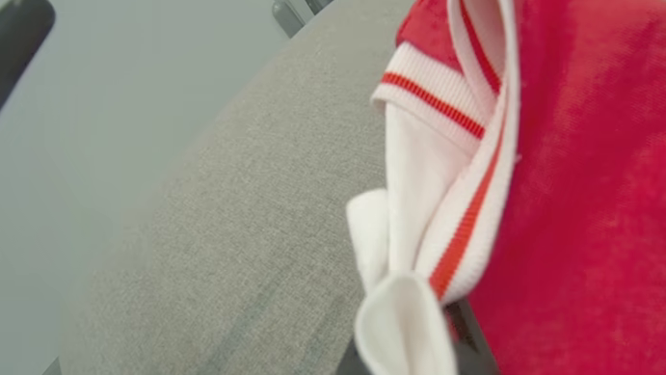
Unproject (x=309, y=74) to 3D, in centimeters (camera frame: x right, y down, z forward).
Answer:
(-1.8, -9.4, 42.6)

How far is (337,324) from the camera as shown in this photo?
21.2 centimetres

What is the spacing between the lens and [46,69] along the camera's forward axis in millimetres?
916

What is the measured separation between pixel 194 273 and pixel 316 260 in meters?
0.102

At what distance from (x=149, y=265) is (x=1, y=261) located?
2.419 feet

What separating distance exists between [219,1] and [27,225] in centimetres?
57.4

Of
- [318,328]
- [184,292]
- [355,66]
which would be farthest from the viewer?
[355,66]

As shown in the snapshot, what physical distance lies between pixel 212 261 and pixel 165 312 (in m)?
0.043

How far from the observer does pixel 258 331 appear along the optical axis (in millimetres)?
242

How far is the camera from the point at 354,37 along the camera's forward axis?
43.3cm

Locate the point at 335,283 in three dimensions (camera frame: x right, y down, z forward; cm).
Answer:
(0.2, 4.7, 22.9)

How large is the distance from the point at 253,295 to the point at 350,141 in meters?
0.113

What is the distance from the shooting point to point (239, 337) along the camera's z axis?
0.814 feet

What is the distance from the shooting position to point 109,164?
3.282 feet

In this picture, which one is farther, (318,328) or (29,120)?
(29,120)

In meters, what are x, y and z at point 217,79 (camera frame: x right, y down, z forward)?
(-0.242, -0.226, 1.098)

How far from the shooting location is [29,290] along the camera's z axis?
3.139 ft

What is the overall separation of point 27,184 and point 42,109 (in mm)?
136

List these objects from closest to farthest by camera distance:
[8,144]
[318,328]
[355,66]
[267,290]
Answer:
1. [318,328]
2. [267,290]
3. [355,66]
4. [8,144]

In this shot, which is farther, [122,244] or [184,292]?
[122,244]

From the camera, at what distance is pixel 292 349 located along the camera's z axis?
220 millimetres

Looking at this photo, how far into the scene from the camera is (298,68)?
45.4 centimetres

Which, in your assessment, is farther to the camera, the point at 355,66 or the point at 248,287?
the point at 355,66
